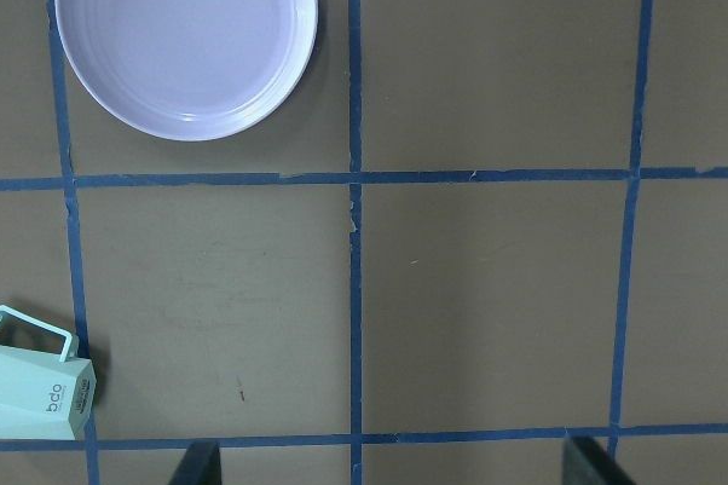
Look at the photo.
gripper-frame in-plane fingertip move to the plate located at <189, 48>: left by 13.9 cm, up by 19.0 cm
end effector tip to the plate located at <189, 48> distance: 39.6 cm
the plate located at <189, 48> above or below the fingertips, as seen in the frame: above
